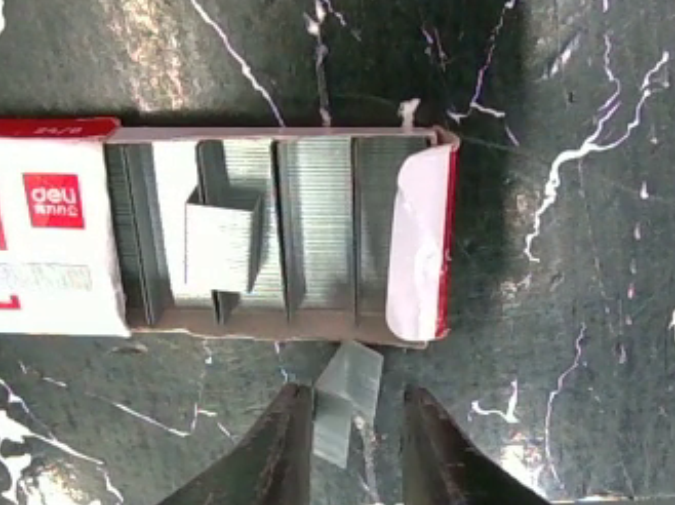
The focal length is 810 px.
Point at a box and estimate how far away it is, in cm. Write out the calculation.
Pixel: (13, 226)
Opposite edges: (84, 333), (90, 119)
Span in the image = √((90 - 84)² + (333 - 119)²) = 214 px
Actual span ≈ 4.0 cm
Depth = focal length · actual span / span in the image = 810 · 4.0 / 214 = 15.1 cm
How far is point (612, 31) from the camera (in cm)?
13.3
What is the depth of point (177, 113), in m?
0.14
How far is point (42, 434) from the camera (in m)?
0.18
